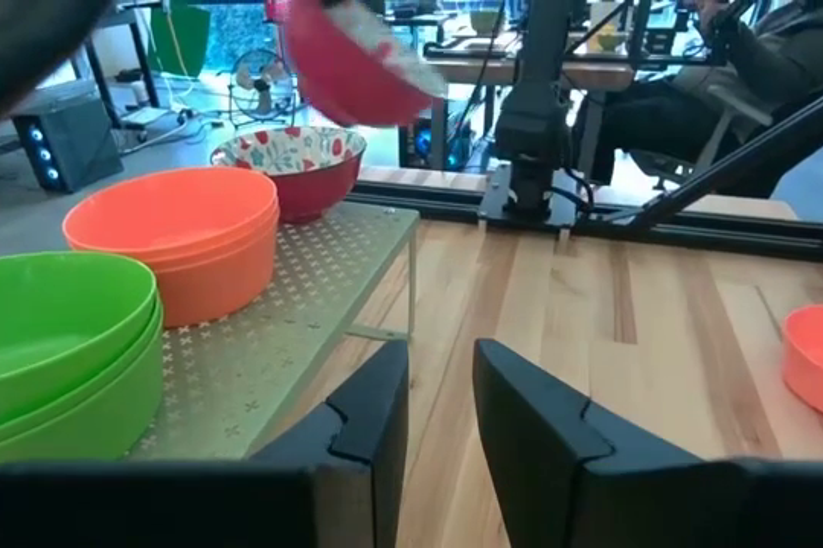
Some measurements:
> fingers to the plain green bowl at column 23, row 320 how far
about 23.2 cm
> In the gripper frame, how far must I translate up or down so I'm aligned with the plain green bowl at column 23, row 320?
4.5 cm down
